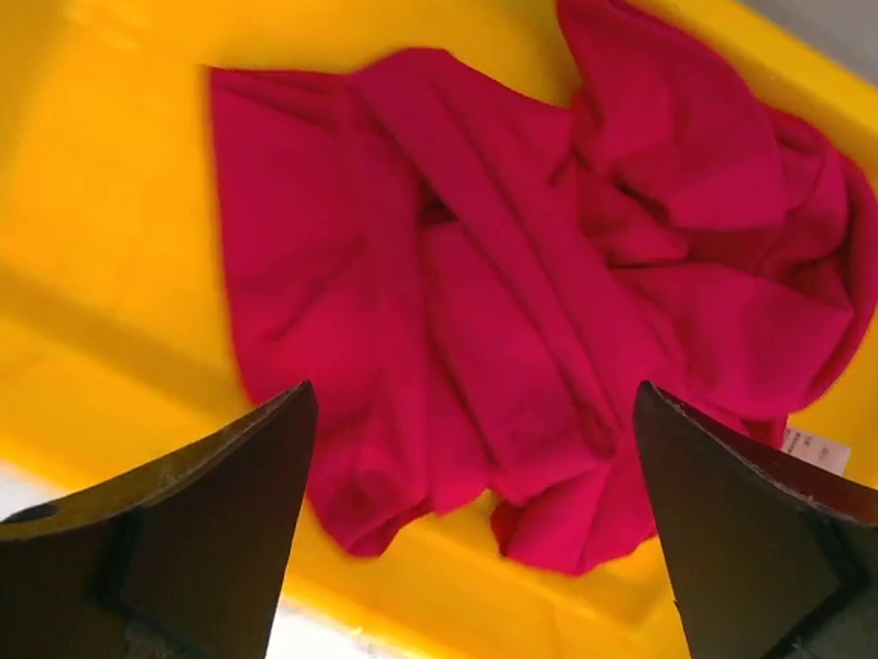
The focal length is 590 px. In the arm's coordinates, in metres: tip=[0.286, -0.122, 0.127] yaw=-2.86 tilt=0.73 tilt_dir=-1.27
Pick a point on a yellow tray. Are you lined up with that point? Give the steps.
Yellow tray: at (112, 310)
Where the gripper would land if it went straight down: (479, 350)
Error right in the image ≈ -0.158 m
Error up in the image ≈ 0.011 m
Image right, in the arm's axes = (cos(yaw), sin(yaw)) = (cos(-2.86), sin(-2.86)) = (-0.961, -0.278)
Image up, in the arm's axes = (-sin(yaw), cos(yaw)) = (0.278, -0.961)
Move = error right * image right + error up * image up = -0.158 * (-0.961, -0.278) + 0.011 * (0.278, -0.961) = (0.155, 0.033) m
Goal = tip + move = (0.286, -0.122) + (0.155, 0.033) = (0.441, -0.089) m
Length of the move = sqrt(0.155^2 + 0.033^2) = 0.158 m
Lined up (within 0.02 m)? 0.158 >= 0.02, so no
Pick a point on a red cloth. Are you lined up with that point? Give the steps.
Red cloth: at (475, 257)
Where the gripper would land if it went straight down: (479, 350)
Error right in the image ≈ -0.001 m
Error up in the image ≈ 0.034 m
Image right, in the arm's axes = (cos(yaw), sin(yaw)) = (cos(-2.86), sin(-2.86)) = (-0.961, -0.278)
Image up, in the arm's axes = (-sin(yaw), cos(yaw)) = (0.278, -0.961)
Move = error right * image right + error up * image up = -0.001 * (-0.961, -0.278) + 0.034 * (0.278, -0.961) = (0.010, -0.032) m
Goal = tip + move = (0.286, -0.122) + (0.010, -0.032) = (0.296, -0.154) m
Length of the move = sqrt(0.010^2 + (-0.032)^2) = 0.034 m
Lined up (within 0.02 m)? 0.034 >= 0.02, so no
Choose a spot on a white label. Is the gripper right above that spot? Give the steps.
White label: at (813, 449)
Where the gripper would land if it went straight down: (479, 350)
Error right in the image ≈ 0.132 m
Error up in the image ≈ -0.043 m
Image right, in the arm's axes = (cos(yaw), sin(yaw)) = (cos(-2.86), sin(-2.86)) = (-0.961, -0.278)
Image up, in the arm's axes = (-sin(yaw), cos(yaw)) = (0.278, -0.961)
Move = error right * image right + error up * image up = 0.132 * (-0.961, -0.278) + (-0.043) * (0.278, -0.961) = (-0.139, 0.005) m
Goal = tip + move = (0.286, -0.122) + (-0.139, 0.005) = (0.147, -0.117) m
Length of the move = sqrt((-0.139)^2 + 0.005^2) = 0.139 m
Lined up (within 0.02 m)? 0.139 >= 0.02, so no
